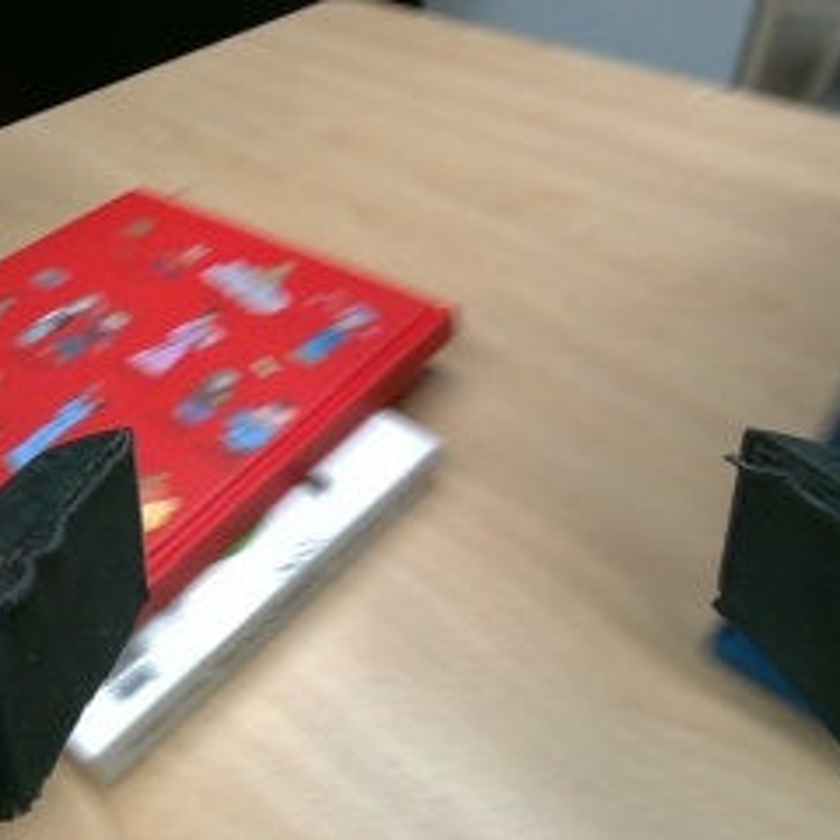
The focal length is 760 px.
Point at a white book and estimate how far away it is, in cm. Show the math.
Pixel: (278, 561)
Edges: (75, 753), (424, 430)
Size in the image = sqrt((424 - 75)**2 + (753 - 430)**2) = 476 px
True size ~ 12.8 cm
Distance from the camera = focal length * true size / size in the image = 760 * 12.8 / 476 = 20.4 cm
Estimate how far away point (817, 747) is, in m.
0.18
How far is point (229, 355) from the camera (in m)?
0.25
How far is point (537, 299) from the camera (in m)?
0.31
